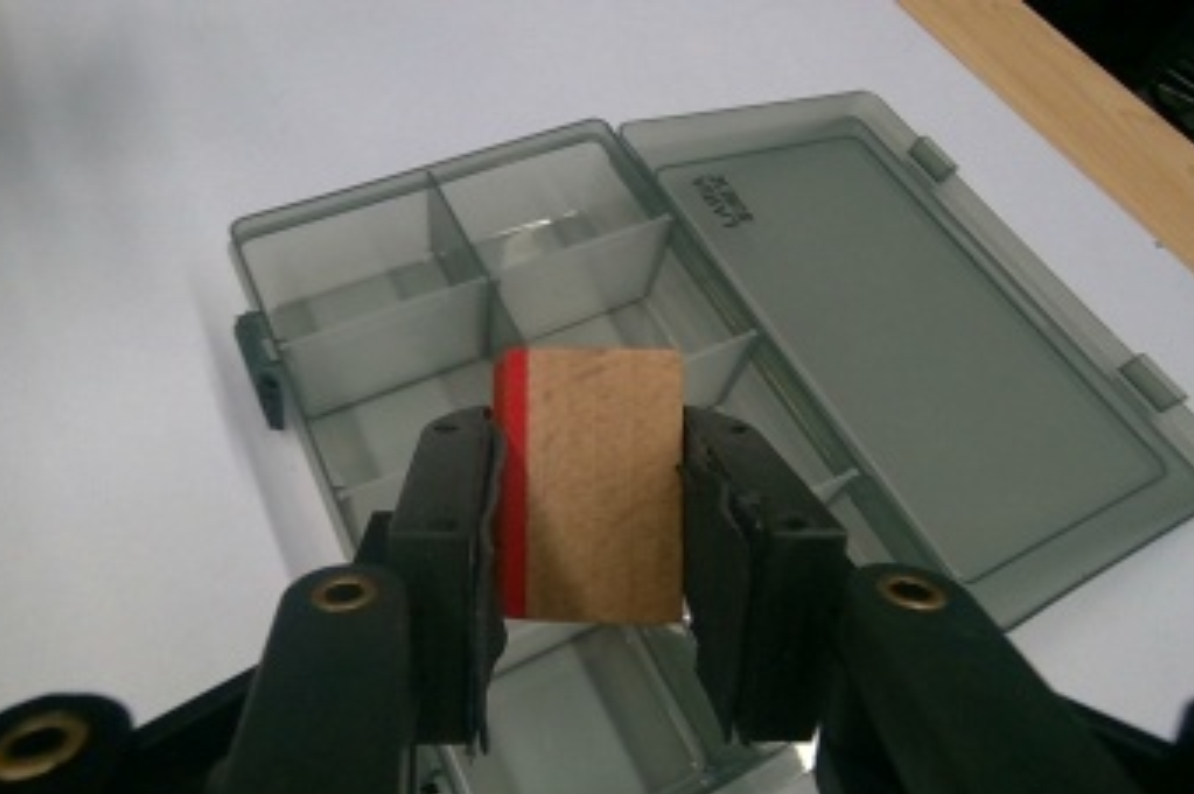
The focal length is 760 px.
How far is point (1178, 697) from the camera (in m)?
0.22
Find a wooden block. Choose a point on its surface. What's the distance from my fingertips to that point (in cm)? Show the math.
Where the fingertips would meet: at (580, 463), depth ≈ 11.2 cm
Wooden block: at (586, 480), depth ≈ 8.3 cm
Forward = object depth − fingertip depth = 8.3 − 11.2 = -2.9 cm
Right of the fingertips ≈ -0.2 cm
Down from the fingertips ≈ 0.0 cm
Distance = √(forward² + right² + down²) = √((-2.9)² + (-0.2)² + 0.0²) = 2.9 cm
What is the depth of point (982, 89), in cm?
34.6
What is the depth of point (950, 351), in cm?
26.6
